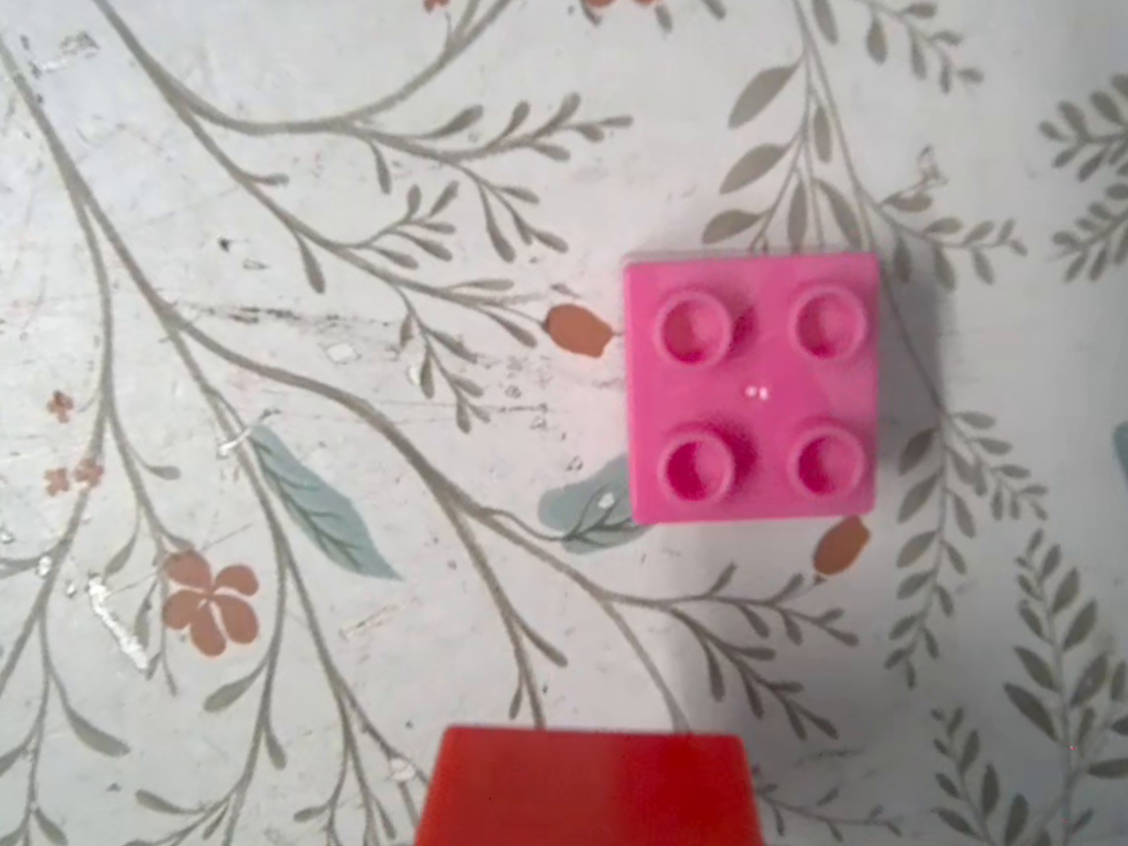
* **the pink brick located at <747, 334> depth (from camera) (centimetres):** 11.4
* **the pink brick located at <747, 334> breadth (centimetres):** 3.2
